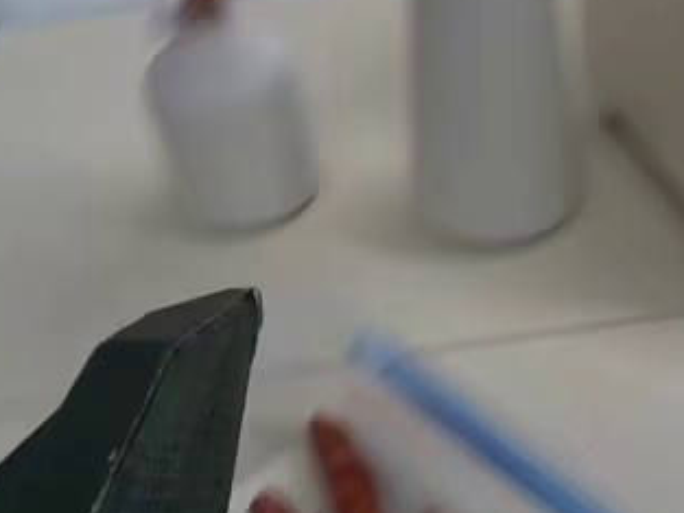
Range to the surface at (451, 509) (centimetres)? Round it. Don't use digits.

thirty centimetres

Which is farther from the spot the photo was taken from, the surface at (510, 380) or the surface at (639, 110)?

the surface at (639, 110)

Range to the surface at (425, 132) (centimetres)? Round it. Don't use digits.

thirty-nine centimetres

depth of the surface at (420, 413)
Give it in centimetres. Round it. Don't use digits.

thirty-four centimetres

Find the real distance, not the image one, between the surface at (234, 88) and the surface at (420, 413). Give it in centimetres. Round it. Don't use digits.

nineteen centimetres

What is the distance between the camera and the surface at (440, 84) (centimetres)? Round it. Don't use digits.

thirty-seven centimetres

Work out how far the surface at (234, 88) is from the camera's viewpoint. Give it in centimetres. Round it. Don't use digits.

forty-two centimetres

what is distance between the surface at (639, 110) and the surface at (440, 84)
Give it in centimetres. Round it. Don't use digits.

eleven centimetres

